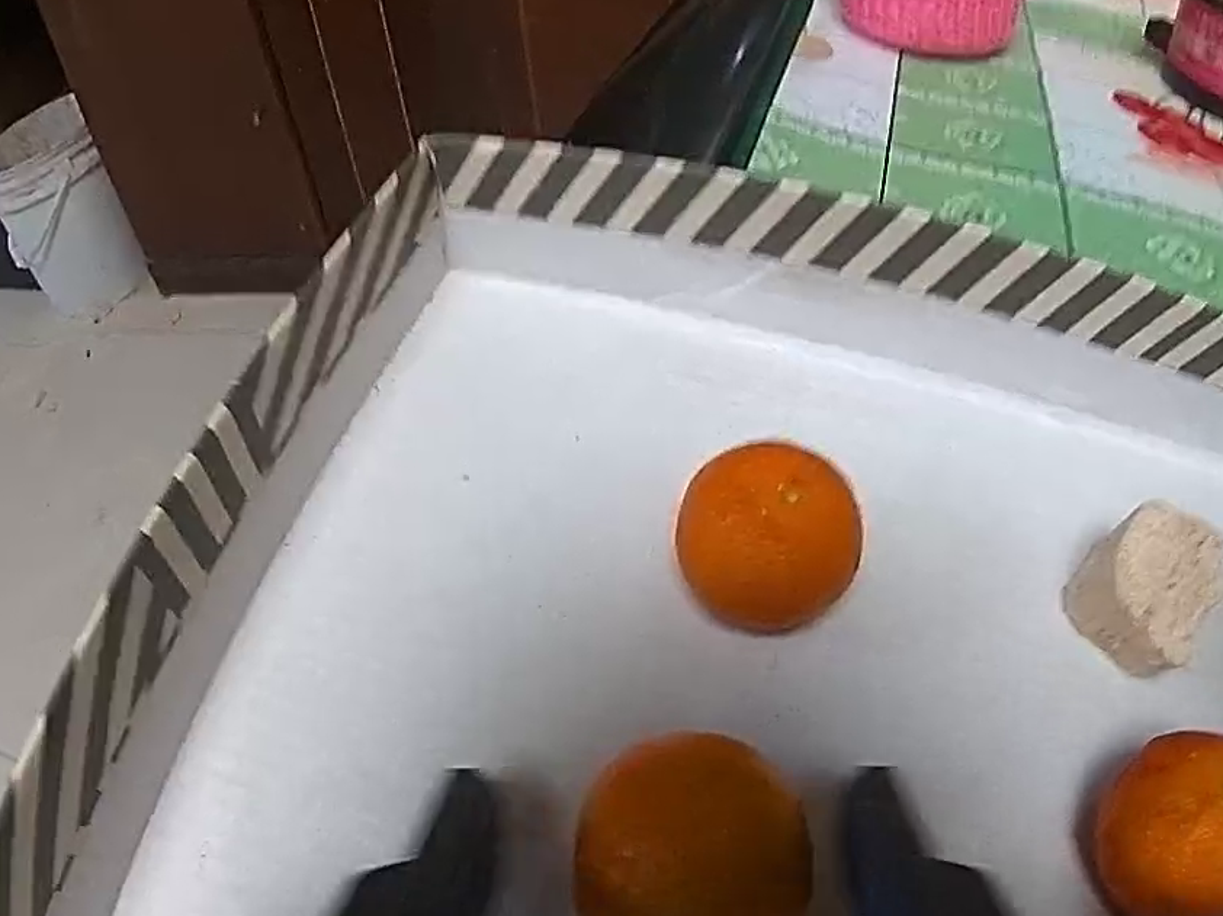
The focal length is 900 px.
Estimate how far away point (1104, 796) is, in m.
0.136
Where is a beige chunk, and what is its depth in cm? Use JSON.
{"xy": [1151, 579], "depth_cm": 13.9}
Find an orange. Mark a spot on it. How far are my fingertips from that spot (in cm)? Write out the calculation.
Where the fingertips would meet: at (666, 791), depth ≈ 13.1 cm
Orange: at (772, 533), depth ≈ 13.6 cm
Ahead = object depth − fingertip depth = 13.6 − 13.1 = 0.5 cm
Right of the fingertips ≈ 1.6 cm
Down from the fingertips ≈ -3.9 cm
Distance = √(ahead² + right² + down²) = √(0.5² + 1.6² + (-3.9)²) = 4.2 cm
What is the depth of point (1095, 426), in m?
0.180
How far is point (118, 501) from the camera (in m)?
1.167
